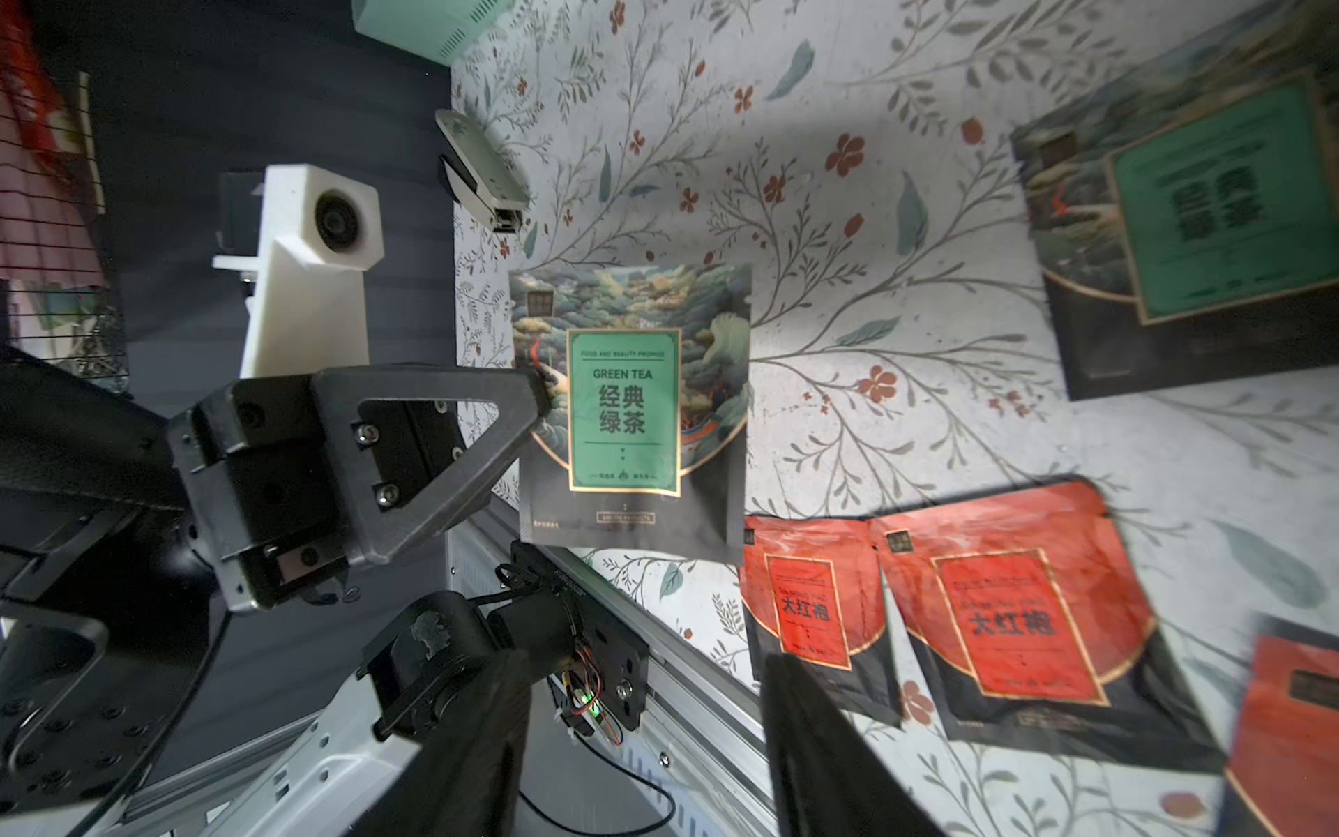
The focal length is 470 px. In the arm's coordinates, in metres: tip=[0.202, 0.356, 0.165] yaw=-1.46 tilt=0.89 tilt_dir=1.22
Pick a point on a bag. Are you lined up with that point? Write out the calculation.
Bag: at (634, 338)
Going straight down, the gripper lands at: (922, 513)
Offset right in the picture: about -0.046 m
Offset up in the picture: about 0.065 m
Picture right, in the arm's axes = (cos(yaw), sin(yaw)) = (cos(-1.46), sin(-1.46)) = (0.111, -0.994)
Picture up, in the arm's axes = (-sin(yaw), cos(yaw)) = (0.994, 0.111)
Move = offset right * picture right + offset up * picture up = -0.046 * (0.111, -0.994) + 0.065 * (0.994, 0.111) = (0.060, 0.053) m
New position = tip + move = (0.202, 0.356) + (0.060, 0.053) = (0.262, 0.409) m
Distance to move = sqrt(0.060^2 + 0.053^2) = 0.080 m
Lined up (within 0.02 m)? 0.080 >= 0.02, so no
